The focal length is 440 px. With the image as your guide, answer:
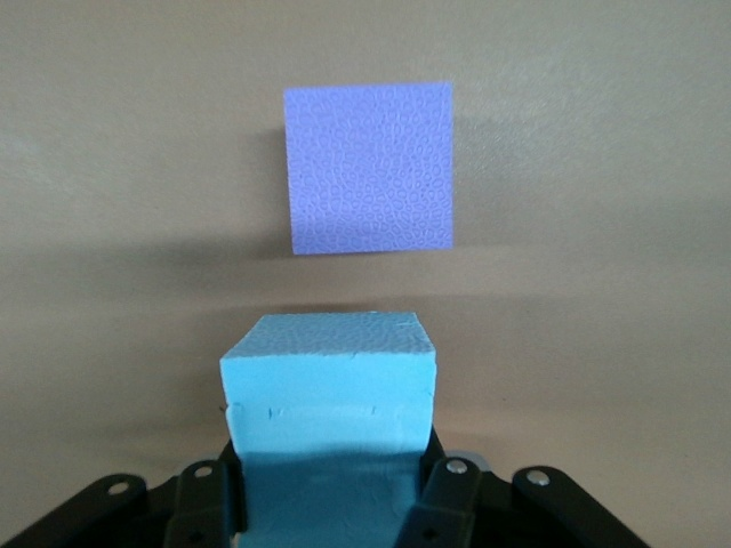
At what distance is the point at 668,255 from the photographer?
0.22m

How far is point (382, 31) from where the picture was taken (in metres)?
0.20

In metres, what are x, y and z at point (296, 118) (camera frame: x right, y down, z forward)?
(-0.024, -0.052, 0.145)

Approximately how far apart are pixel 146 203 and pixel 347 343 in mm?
143

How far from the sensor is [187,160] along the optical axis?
206 millimetres

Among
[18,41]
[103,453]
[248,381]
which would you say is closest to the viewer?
[248,381]

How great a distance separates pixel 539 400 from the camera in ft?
0.75

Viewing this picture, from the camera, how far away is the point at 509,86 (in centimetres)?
20.2

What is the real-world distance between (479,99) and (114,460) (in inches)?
10.23

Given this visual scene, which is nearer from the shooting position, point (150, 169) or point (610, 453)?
point (150, 169)

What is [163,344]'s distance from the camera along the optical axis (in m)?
0.22

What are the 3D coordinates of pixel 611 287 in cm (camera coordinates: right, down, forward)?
(12.1, 0.6, 21.9)

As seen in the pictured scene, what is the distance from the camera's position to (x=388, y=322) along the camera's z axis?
0.15 m

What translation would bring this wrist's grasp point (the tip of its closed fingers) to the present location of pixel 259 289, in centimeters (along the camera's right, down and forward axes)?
(-4.2, -5.3, 5.3)

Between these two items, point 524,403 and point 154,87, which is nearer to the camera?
point 154,87

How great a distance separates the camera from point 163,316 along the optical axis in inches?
8.64

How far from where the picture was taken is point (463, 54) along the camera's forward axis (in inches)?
7.86

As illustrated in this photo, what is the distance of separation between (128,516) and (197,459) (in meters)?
0.14

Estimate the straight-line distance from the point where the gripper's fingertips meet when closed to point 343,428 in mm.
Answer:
51

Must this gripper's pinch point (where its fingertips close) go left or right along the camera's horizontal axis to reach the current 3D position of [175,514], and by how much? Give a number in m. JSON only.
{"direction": "left", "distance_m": 0.032}

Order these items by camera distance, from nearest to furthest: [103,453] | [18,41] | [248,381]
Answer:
[248,381], [18,41], [103,453]

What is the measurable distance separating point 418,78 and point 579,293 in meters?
0.13

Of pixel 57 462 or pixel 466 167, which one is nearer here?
pixel 466 167

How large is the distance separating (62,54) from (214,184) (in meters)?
0.09

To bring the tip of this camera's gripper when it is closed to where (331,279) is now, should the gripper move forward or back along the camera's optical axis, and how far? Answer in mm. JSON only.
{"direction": "forward", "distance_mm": 53}

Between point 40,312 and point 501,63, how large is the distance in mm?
253

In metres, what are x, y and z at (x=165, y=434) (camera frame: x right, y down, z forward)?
(-0.107, 0.083, 0.230)
